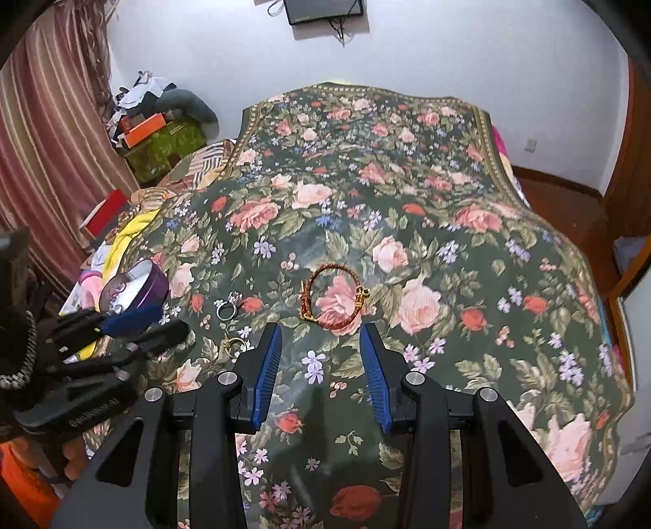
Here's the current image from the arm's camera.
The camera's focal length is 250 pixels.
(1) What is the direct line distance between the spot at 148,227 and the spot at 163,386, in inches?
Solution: 12.9 inches.
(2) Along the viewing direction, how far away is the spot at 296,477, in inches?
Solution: 4.8 inches.
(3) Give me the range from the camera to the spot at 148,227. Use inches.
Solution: 15.3 inches.
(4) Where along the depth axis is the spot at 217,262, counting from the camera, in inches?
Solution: 11.3 inches.
